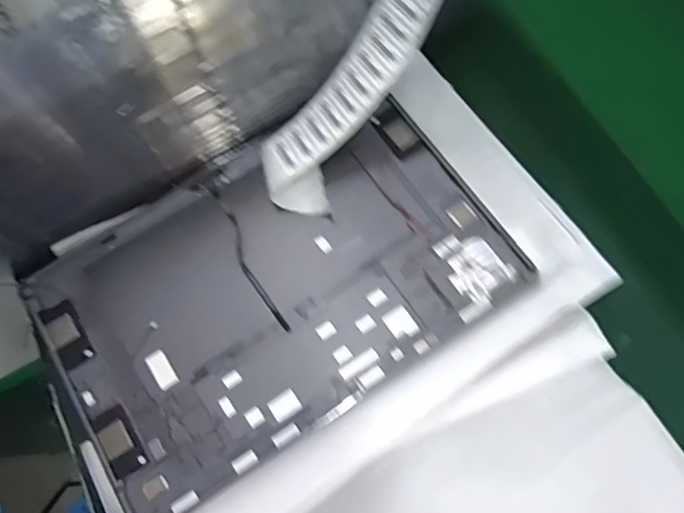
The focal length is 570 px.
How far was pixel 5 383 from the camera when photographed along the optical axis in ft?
1.570

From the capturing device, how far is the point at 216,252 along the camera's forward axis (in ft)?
1.107

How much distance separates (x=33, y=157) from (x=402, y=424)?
0.742 ft

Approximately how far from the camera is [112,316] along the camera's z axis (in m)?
0.326

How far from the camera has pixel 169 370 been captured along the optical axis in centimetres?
31.6

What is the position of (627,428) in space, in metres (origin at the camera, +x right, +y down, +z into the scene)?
(0.156, 0.094, 0.314)

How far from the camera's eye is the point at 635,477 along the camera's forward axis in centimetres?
30.6

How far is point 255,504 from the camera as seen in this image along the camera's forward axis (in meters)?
0.286

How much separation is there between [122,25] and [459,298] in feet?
0.714

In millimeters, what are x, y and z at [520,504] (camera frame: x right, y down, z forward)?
(96, 133, 304)

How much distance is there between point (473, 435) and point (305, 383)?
0.098 m

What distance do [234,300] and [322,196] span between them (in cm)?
8.2

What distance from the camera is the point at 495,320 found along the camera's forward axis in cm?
31.5

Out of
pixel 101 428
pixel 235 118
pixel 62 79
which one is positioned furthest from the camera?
pixel 235 118

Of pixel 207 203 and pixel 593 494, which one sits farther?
pixel 207 203

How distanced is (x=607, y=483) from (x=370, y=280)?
0.168 meters

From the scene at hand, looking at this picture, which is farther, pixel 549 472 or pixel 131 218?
pixel 131 218

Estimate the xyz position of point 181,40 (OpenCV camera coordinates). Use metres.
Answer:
(-0.075, -0.100, 0.264)

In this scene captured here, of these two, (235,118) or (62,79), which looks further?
(235,118)

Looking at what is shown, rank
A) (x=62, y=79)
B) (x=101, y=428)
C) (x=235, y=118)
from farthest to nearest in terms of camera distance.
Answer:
(x=235, y=118)
(x=101, y=428)
(x=62, y=79)

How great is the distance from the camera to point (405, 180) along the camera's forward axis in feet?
1.152

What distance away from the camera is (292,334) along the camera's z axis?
0.321 meters

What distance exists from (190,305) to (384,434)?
13.2 centimetres
